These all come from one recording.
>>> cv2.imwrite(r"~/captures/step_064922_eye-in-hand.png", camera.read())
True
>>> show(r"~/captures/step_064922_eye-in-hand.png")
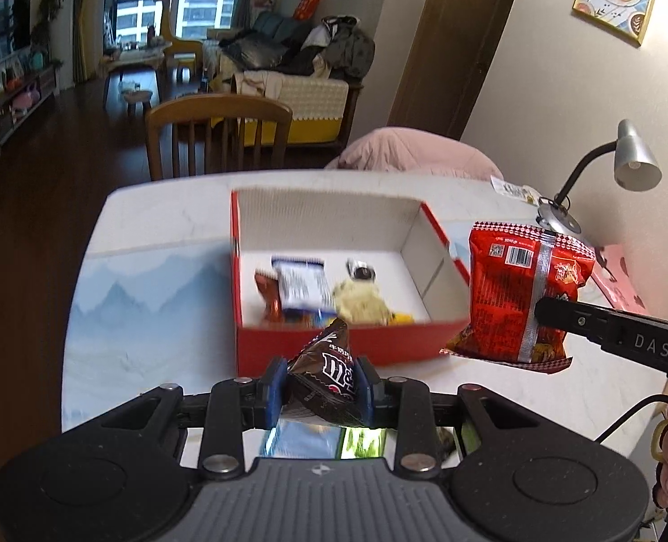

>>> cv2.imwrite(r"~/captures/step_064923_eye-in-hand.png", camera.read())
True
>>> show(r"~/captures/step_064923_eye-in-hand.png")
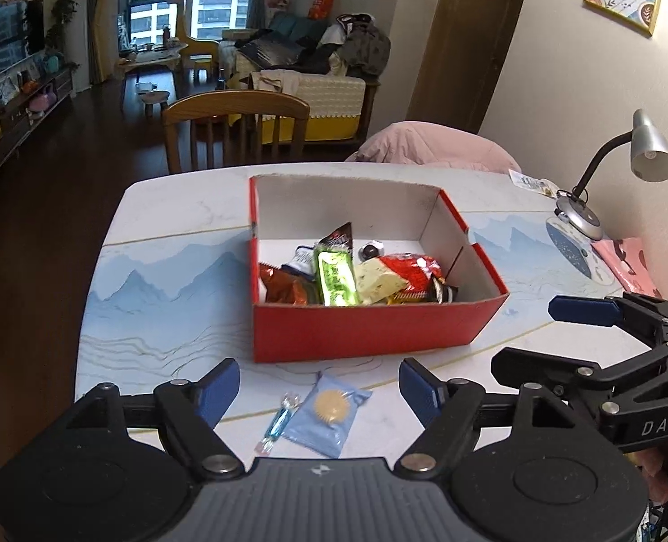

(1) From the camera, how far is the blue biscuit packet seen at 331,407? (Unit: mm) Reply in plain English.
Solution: The z-distance from the camera to the blue biscuit packet seen at 331,407 is 318 millimeters.
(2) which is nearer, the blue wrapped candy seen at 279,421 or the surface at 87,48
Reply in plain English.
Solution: Between the blue wrapped candy seen at 279,421 and the surface at 87,48, the one more in the foreground is the blue wrapped candy seen at 279,421.
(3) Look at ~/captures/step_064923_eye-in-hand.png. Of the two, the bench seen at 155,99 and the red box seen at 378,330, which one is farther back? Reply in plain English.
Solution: Out of the bench seen at 155,99 and the red box seen at 378,330, the one further from the camera is the bench.
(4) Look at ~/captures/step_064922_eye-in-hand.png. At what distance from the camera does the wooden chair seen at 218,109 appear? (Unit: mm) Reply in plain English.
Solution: The wooden chair seen at 218,109 sits 888 millimeters from the camera.
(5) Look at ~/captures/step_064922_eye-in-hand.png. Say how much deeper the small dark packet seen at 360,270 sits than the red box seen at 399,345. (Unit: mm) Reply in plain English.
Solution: Compared with the red box seen at 399,345, the small dark packet seen at 360,270 is farther from the lens by 145 millimeters.
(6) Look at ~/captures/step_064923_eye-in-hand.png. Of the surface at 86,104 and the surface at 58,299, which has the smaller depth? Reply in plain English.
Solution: When the surface at 86,104 and the surface at 58,299 are compared by distance to the camera, the closer is the surface at 58,299.
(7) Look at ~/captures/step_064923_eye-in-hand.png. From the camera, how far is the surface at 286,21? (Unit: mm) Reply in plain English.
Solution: The distance from the camera to the surface at 286,21 is 3034 millimeters.
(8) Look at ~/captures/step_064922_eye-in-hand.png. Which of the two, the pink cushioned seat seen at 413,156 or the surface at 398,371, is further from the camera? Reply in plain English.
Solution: For the pink cushioned seat seen at 413,156 versus the surface at 398,371, the deeper object is the pink cushioned seat seen at 413,156.
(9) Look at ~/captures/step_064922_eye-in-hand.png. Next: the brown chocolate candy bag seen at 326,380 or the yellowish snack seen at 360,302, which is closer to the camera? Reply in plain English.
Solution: Between the brown chocolate candy bag seen at 326,380 and the yellowish snack seen at 360,302, the one more in the foreground is the brown chocolate candy bag.
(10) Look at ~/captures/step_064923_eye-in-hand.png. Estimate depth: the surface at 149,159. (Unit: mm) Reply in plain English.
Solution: Seen from the camera, the surface at 149,159 lies at a depth of 1982 millimeters.
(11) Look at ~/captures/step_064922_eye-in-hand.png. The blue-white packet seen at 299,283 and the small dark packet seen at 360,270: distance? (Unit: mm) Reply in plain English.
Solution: Taking depth into account, the blue-white packet seen at 299,283 and the small dark packet seen at 360,270 are 159 millimeters apart.
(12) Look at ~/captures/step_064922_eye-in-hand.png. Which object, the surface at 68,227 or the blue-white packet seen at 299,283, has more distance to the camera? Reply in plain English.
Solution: Of the surface at 68,227 and the blue-white packet seen at 299,283, the more distant from the viewpoint is the surface at 68,227.
